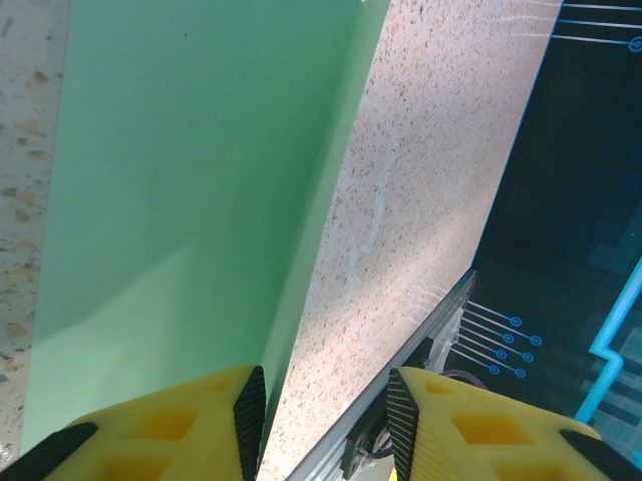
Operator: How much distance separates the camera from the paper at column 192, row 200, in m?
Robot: 0.114 metres
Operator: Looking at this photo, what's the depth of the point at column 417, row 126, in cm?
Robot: 23.4 centimetres
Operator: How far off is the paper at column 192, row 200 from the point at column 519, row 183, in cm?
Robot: 59.0 centimetres
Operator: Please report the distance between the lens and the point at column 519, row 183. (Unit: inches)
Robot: 23.3 inches
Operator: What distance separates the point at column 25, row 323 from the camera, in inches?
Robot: 3.5 inches
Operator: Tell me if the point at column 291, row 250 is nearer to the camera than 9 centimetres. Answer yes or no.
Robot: No
